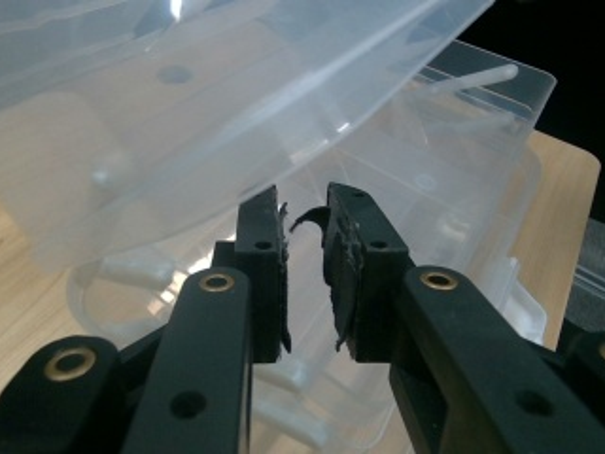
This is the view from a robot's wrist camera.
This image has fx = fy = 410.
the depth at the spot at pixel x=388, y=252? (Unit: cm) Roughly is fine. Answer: Approx. 8 centimetres.
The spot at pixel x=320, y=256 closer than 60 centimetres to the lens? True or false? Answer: True.
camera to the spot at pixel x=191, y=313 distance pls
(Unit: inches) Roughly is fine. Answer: Approx. 3 inches.
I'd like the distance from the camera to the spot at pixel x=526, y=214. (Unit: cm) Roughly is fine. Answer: Approx. 45 centimetres.
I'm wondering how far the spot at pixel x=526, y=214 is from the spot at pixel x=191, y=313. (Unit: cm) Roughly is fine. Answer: Approx. 46 centimetres.
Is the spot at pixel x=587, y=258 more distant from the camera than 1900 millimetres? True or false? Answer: False.
